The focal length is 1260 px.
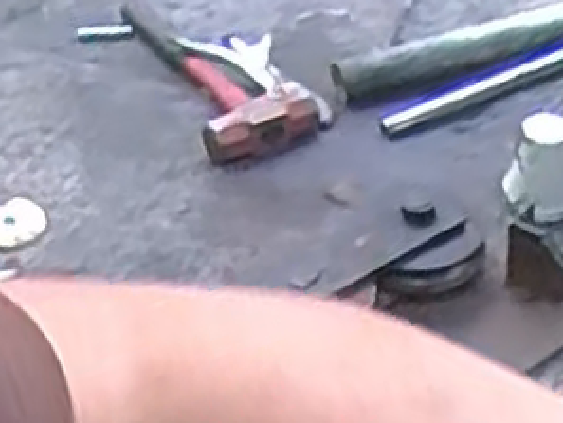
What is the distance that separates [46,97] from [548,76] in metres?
0.594

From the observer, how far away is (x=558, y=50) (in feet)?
4.854

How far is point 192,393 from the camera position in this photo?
30.3cm

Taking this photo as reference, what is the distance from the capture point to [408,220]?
117.1 cm

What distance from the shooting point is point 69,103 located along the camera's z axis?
1.497 meters

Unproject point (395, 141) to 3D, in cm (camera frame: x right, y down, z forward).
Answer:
(13.1, -8.0, 143.3)

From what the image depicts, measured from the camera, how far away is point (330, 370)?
1.031ft

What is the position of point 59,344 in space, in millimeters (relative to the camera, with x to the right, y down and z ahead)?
(-51, 31, 298)

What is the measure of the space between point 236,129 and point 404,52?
252mm

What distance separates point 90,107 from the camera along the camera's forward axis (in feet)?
4.943

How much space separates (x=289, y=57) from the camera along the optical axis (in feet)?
5.118

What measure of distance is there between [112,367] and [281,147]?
44.14 inches

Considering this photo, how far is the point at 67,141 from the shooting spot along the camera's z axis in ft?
4.758

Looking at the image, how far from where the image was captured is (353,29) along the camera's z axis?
1.604m

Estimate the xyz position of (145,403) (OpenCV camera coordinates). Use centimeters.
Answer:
(-3.2, 4.5, 30.0)
